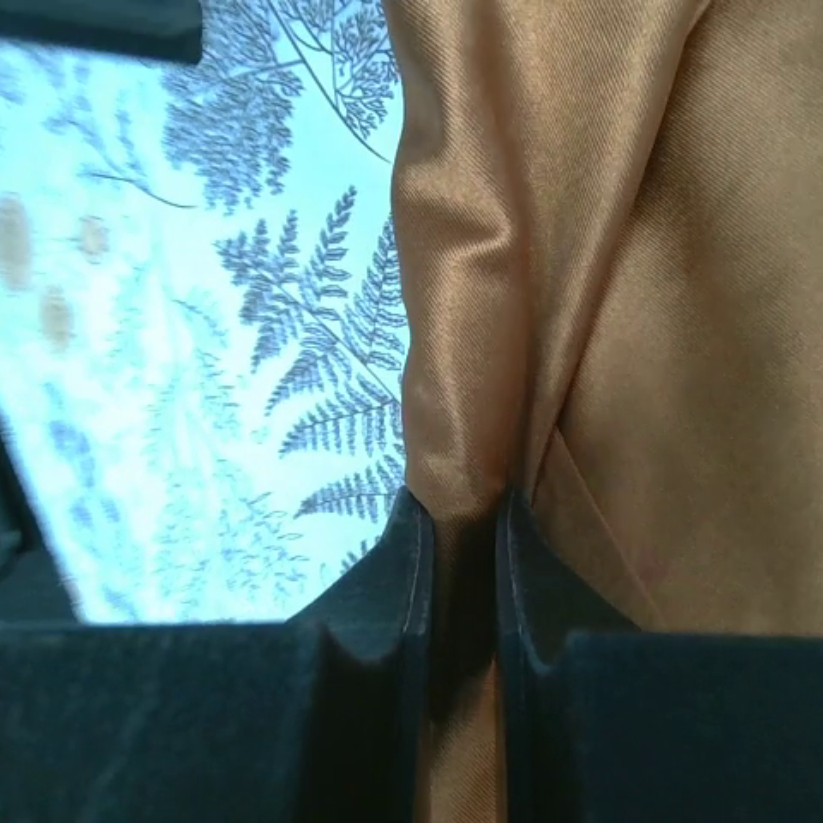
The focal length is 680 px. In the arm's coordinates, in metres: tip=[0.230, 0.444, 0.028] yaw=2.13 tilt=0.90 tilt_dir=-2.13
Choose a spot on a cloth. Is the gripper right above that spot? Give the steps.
Cloth: at (710, 239)
Where the gripper would land: (492, 497)
Error right in the picture ~ 0.048 m
Error up in the picture ~ 0.055 m
Picture right, in the arm's axes = (cos(yaw), sin(yaw)) = (cos(2.13), sin(2.13)) = (-0.531, 0.848)
Picture up, in the arm's axes = (-sin(yaw), cos(yaw)) = (-0.848, -0.531)
Move = error right * picture right + error up * picture up = 0.048 * (-0.531, 0.848) + 0.055 * (-0.848, -0.531) = (-0.072, 0.011) m
Target = tip + move = (0.230, 0.444) + (-0.072, 0.011) = (0.158, 0.455) m
Length of the move = sqrt((-0.072)**2 + 0.011**2) = 0.073 m
Lined up (within 0.02 m)? 0.073 >= 0.02, so no
